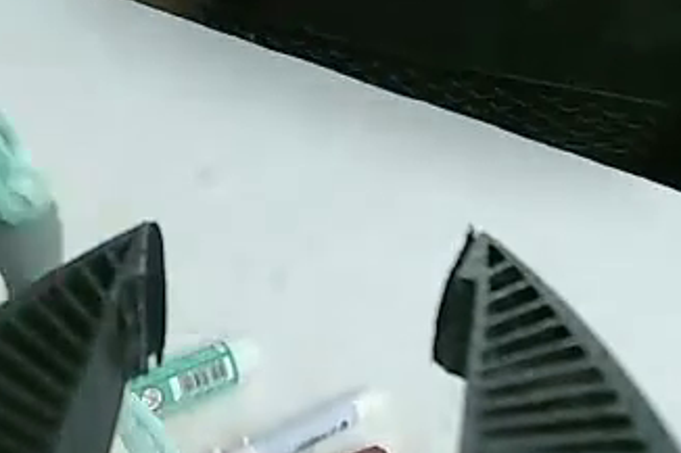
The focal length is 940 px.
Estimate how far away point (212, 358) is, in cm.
40.0
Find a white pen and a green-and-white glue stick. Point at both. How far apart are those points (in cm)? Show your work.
White pen: pixel (316, 424), depth ≈ 39.3 cm
Green-and-white glue stick: pixel (209, 370), depth ≈ 39.6 cm
Gap in the image plane ≈ 4.9 cm
Depth gap = 39.6 - 39.3 = 0.3 cm
Distance = √(gap in the image plane² + depth gap²) = √(4.9² + 0.3²) = 4.9 cm
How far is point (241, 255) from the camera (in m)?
0.463
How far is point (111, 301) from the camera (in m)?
0.117
